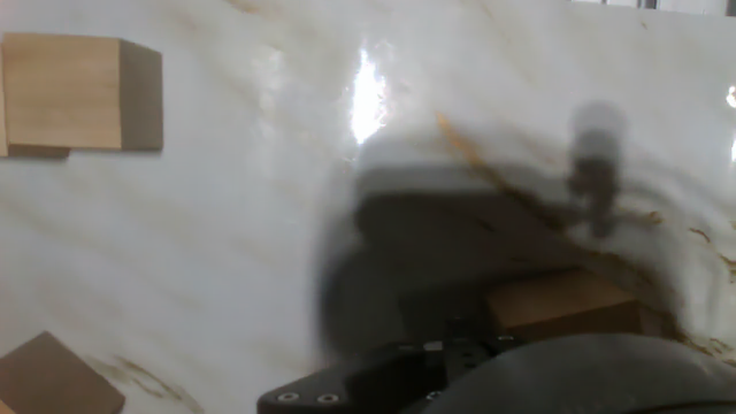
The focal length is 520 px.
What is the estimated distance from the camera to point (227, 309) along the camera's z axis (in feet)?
0.957

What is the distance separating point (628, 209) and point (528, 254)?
0.193ft

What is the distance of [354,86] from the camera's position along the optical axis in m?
0.276

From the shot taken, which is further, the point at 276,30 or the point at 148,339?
the point at 148,339

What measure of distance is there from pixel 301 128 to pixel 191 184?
6.7 cm

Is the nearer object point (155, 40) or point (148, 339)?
point (155, 40)

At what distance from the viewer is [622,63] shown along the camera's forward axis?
27.5 centimetres

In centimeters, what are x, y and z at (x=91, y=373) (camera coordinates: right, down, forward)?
(-15.9, 9.2, 29.3)

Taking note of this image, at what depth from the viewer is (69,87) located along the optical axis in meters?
0.229

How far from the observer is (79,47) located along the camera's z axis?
0.226 meters

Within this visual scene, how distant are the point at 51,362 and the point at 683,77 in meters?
0.368

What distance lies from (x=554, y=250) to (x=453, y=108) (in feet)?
0.314

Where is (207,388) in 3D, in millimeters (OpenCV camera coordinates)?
(-96, 102, 298)

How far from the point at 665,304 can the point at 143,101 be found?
11.64 inches

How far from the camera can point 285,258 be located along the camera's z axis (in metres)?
0.288

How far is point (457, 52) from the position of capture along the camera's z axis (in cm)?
27.4

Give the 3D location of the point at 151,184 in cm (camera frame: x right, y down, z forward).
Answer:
(-12.1, -1.3, 28.2)

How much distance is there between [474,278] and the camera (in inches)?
11.39

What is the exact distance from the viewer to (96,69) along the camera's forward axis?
228 millimetres

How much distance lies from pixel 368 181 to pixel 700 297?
0.196m
